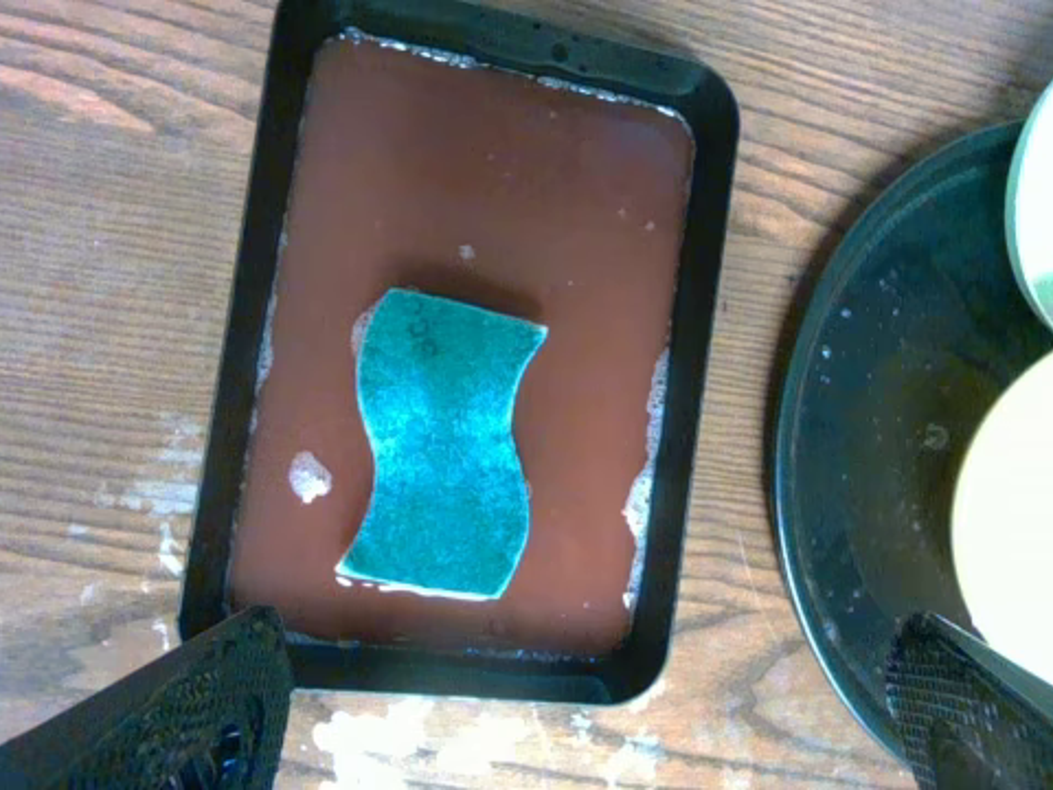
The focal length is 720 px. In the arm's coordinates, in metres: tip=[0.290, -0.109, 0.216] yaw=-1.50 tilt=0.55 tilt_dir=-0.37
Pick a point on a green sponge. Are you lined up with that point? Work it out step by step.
Green sponge: at (446, 352)
Where the gripper would land: (464, 495)
Error right in the image ≈ -0.008 m
Error up in the image ≈ 0.057 m
Image right, in the arm's axes = (cos(yaw), sin(yaw)) = (cos(-1.50), sin(-1.50)) = (0.071, -0.997)
Image up, in the arm's axes = (-sin(yaw), cos(yaw)) = (0.997, 0.071)
Move = error right * image right + error up * image up = -0.008 * (0.071, -0.997) + 0.057 * (0.997, 0.071) = (0.056, 0.012) m
New position = tip + move = (0.290, -0.109) + (0.056, 0.012) = (0.346, -0.097) m
Distance to move = sqrt(0.056^2 + 0.012^2) = 0.057 m
Lined up (within 0.02 m)? 0.057 >= 0.02, so no
